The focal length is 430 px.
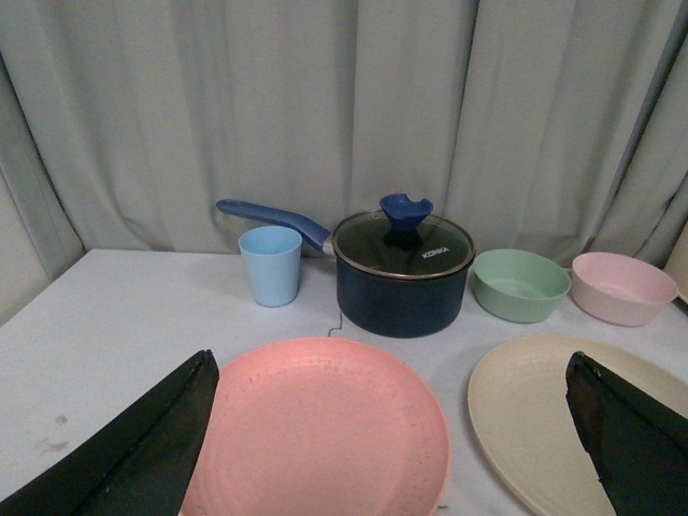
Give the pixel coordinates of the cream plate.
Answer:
[538, 413]

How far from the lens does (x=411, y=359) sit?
479 millimetres

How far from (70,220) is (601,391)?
712mm

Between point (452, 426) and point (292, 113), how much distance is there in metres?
0.390

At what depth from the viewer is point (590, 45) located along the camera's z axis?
0.476m

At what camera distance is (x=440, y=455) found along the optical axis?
343 mm

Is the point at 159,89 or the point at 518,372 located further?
the point at 159,89

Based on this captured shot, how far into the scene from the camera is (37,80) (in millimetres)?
500

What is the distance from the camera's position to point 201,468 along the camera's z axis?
1.146 ft

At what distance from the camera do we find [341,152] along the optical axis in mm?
547

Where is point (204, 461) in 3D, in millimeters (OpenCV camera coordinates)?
(-116, 165, 356)

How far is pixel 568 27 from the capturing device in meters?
0.453

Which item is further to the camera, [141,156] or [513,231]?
[513,231]

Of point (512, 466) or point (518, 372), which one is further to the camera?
point (518, 372)

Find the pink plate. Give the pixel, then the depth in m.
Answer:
(324, 425), 0.394 m

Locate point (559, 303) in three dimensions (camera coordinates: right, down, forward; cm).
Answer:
(26.4, 4.8, 52.3)

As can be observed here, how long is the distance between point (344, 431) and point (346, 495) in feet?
0.196

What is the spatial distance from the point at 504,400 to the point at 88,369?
1.427ft

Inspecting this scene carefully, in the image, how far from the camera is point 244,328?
52.1cm
